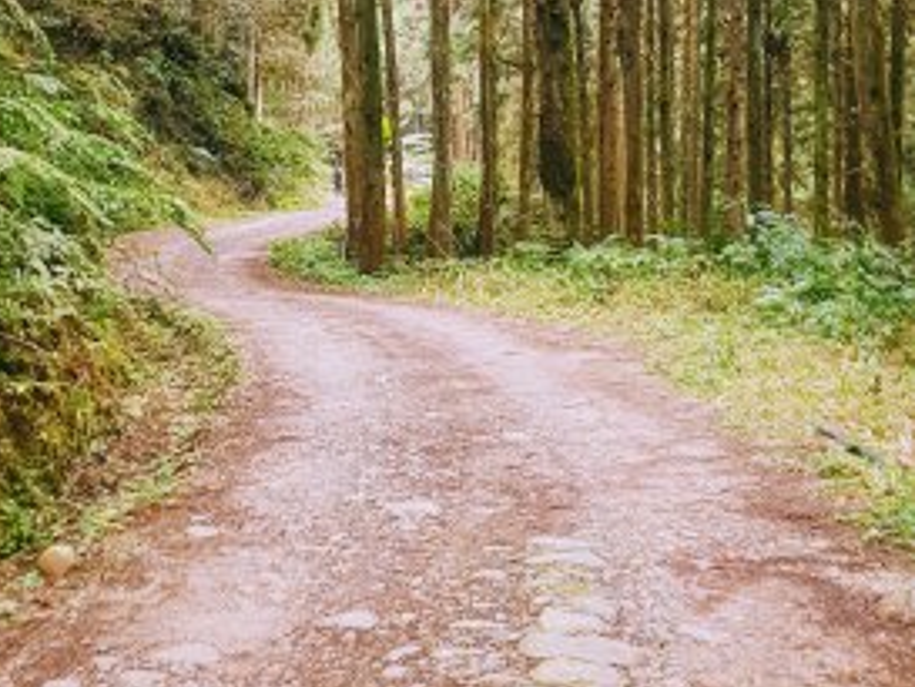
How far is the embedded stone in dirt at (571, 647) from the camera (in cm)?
336.7
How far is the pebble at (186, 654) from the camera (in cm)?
343.0
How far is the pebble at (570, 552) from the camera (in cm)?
418.4
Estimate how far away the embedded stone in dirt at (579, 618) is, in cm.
358.7
